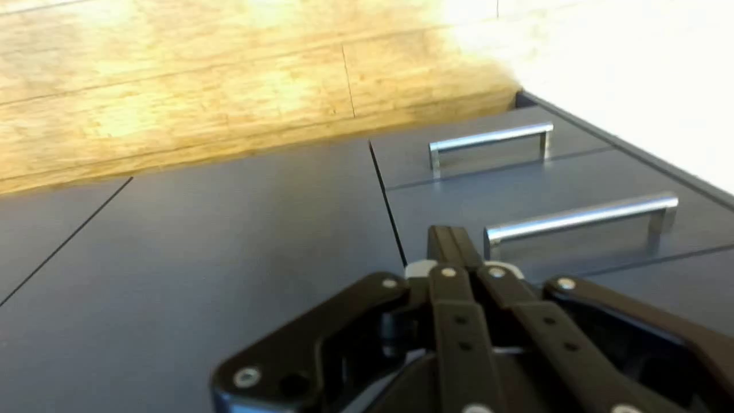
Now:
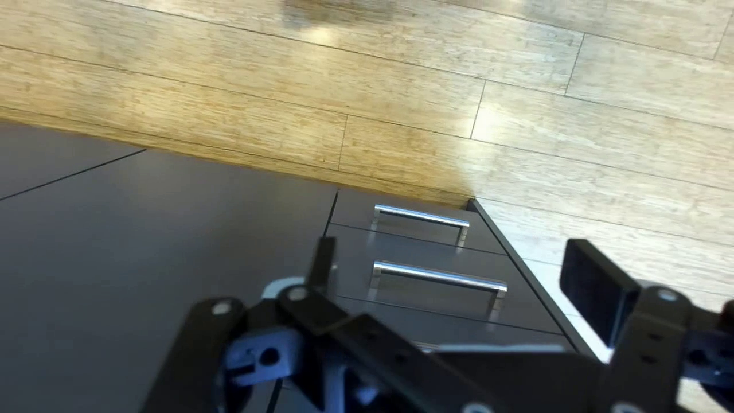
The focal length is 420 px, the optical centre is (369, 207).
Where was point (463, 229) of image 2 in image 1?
[546, 134]
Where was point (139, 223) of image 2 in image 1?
[162, 288]
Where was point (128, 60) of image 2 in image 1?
[63, 79]
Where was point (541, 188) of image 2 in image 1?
[599, 46]
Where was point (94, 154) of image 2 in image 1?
[75, 207]
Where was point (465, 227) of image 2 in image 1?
[548, 131]
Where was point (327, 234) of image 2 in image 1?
[390, 207]
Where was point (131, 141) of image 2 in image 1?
[113, 172]
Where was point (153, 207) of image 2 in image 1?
[170, 255]
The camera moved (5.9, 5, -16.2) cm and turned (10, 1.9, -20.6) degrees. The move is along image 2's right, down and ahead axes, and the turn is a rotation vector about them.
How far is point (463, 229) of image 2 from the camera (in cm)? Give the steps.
In image 1: (546, 134)
Lens distortion: small
Corrected for the turn = (546, 134) rotated by (-10, -1.9, 20.6) degrees = (531, 270)
Parallax in x = 531 - 463 = 68 px
Pixels from centre = 531 - 369 = 162 px
Depth = (focal length * move right - pixels from centre * move ahead) / parallax = (420 * 5.9 - 162 * (-16.2)) / 68 = (2478 - (-2624.4)) / 68 = 5102.4 / 68 = 75.0 cm
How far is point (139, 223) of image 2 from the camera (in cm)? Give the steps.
In image 1: (162, 288)
Lens distortion: small
Corrected for the turn = (162, 288) rotated by (-10, -1.9, 20.6) degrees = (108, 281)
Parallax in y = 281 - 223 = 58 px
Pixels from centre = 281 - 207 = 74 px
Depth = (focal length * move down - pixels from centre * move ahead) / parallax = (420 * 5 - 74 * (-16.2)) / 58 = (2100 - (-1198.8)) / 58 = 3298.8 / 58 = 56.9 cm
